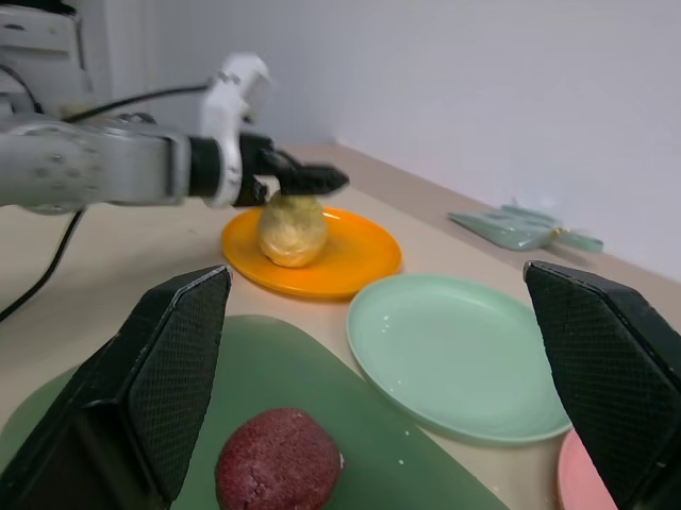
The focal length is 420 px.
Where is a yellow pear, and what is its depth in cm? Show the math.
Location: (293, 230)
Edge pixels: (287, 266), (299, 194)
Span in pixels = √((299 − 287)² + (266 − 194)²) = 73 px
True span ≈ 7.3 cm
Distance from the camera = focal length × true span / span in pixels = 420 × 7.3 / 73 = 42.0 cm
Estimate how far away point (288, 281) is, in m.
0.417
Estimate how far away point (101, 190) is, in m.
0.275
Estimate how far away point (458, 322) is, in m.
0.392
